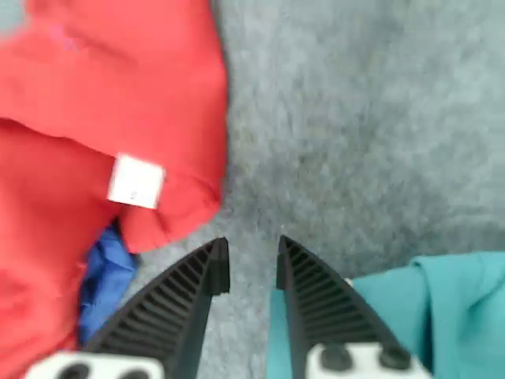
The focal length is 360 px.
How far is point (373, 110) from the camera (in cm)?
15.2
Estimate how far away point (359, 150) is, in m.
0.152
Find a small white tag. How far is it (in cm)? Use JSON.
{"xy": [136, 181], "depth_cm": 15.4}
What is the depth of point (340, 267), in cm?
15.4
